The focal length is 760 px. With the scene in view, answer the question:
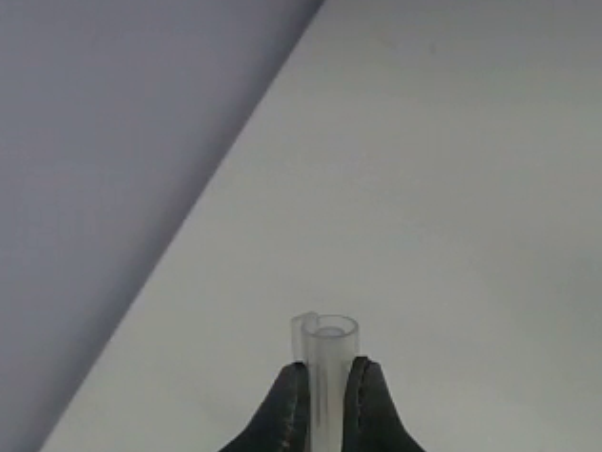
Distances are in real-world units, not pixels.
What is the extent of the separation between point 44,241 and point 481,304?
0.392 m

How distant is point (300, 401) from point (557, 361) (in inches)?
13.15

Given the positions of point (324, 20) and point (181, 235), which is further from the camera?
point (324, 20)

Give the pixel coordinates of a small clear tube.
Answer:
(326, 336)

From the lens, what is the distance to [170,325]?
65.4 cm

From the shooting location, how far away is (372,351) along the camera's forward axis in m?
0.504

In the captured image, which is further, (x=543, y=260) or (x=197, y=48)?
(x=197, y=48)

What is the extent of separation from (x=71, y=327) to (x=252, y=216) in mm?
197

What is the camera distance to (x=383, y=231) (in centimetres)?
56.0

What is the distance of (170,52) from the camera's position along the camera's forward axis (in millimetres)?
715

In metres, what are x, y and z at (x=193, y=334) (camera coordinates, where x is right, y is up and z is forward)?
(-0.088, -0.091, 0.628)

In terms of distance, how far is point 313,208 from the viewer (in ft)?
2.042

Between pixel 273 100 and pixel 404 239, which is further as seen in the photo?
pixel 273 100

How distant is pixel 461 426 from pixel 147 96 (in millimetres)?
432

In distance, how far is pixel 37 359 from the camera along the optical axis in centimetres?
68.3

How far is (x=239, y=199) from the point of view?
0.695 m

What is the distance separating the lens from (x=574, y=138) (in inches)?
19.65

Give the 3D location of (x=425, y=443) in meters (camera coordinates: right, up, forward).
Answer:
(0.075, -0.131, 0.440)
